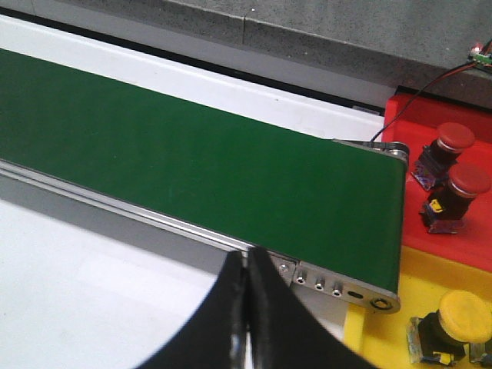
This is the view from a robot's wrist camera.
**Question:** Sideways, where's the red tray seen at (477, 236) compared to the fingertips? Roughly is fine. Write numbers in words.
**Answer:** Right: twenty-four centimetres.

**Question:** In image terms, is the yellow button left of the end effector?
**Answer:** Nope.

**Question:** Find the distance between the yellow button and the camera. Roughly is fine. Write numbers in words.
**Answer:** Twenty-seven centimetres.

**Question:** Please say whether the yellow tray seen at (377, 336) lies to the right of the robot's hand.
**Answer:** Yep.

